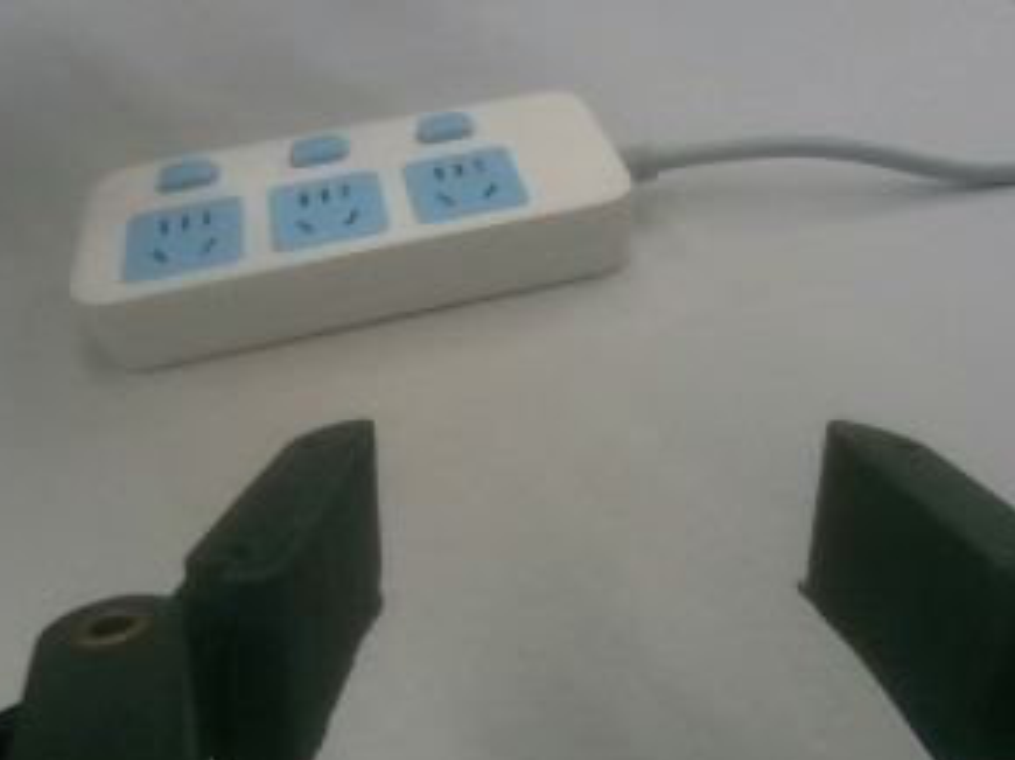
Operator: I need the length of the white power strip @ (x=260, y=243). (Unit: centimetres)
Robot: 16.2
